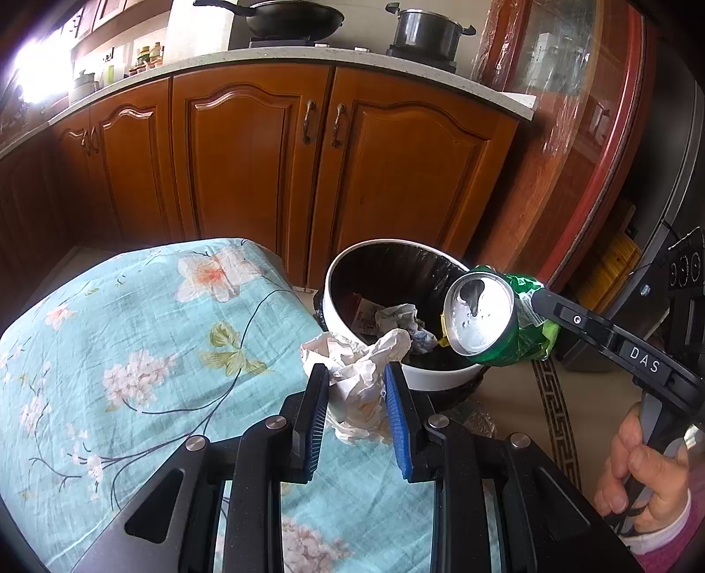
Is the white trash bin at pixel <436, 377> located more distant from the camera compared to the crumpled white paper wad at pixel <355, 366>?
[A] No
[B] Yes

B

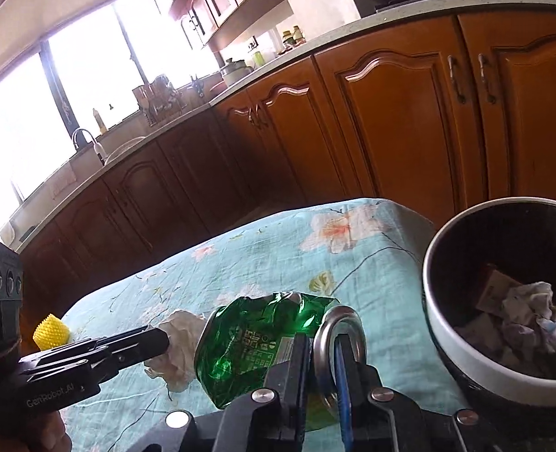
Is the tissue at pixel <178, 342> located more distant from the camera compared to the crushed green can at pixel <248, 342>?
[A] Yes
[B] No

A

